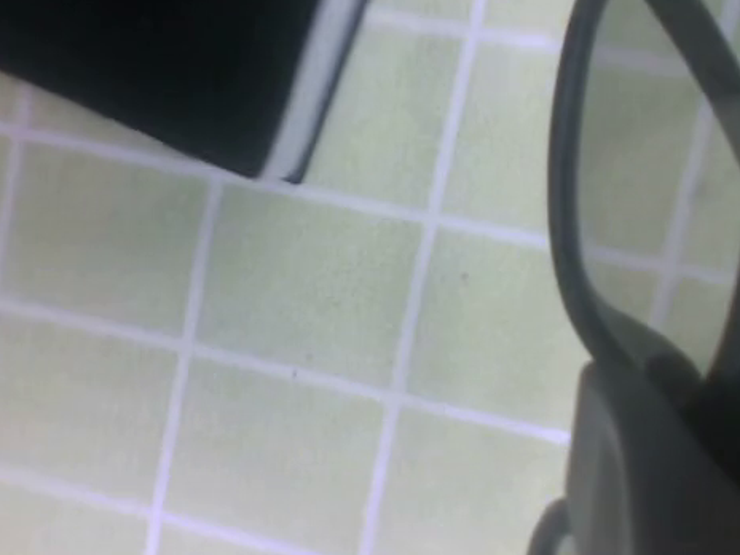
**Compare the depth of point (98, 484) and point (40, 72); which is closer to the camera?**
It's point (40, 72).

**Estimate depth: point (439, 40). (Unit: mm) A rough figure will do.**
Approximately 196 millimetres.

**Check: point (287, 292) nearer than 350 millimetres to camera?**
Yes

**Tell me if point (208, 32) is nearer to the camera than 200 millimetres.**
Yes

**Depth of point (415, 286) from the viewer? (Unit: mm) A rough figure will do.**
201 millimetres from the camera.

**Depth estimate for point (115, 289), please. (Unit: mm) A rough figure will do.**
212 millimetres.

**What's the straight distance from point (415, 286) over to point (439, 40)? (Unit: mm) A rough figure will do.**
I'd say 50 millimetres.

